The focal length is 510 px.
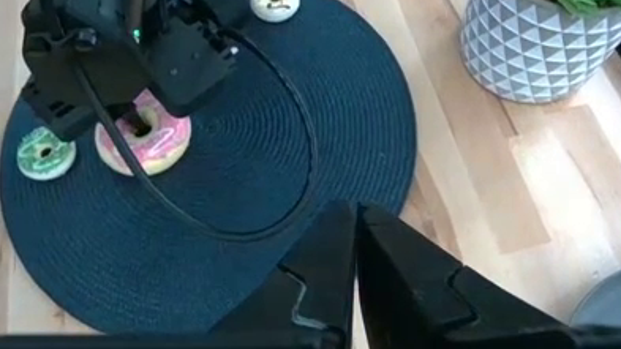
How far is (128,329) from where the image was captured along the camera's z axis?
15.97 inches

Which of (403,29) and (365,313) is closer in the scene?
(365,313)

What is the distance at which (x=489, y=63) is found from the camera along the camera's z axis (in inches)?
17.53

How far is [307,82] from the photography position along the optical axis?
1.585 ft

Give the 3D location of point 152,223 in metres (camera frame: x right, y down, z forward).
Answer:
(-0.133, 0.041, 0.438)

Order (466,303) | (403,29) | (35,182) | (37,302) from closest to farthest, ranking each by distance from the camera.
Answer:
1. (466,303)
2. (37,302)
3. (35,182)
4. (403,29)

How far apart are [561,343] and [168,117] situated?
0.43 meters

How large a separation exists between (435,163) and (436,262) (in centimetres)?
38.5

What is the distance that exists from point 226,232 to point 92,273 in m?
0.11

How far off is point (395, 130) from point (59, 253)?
1.001ft

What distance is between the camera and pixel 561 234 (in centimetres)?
42.1

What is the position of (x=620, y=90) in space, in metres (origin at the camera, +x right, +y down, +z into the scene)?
(0.288, -0.078, 0.469)

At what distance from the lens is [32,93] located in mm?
358

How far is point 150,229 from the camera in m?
0.44

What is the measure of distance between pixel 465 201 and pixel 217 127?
22.9cm

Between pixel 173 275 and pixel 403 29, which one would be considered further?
pixel 403 29

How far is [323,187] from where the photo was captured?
0.44 meters

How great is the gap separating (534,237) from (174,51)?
1.039ft

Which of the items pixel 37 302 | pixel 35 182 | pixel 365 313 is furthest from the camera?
pixel 35 182

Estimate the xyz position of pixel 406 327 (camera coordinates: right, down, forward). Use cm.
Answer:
(1.3, 2.1, 7.1)

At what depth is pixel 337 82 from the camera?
481 mm

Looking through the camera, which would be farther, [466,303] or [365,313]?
[365,313]

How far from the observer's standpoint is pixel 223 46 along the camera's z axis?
37.4 centimetres
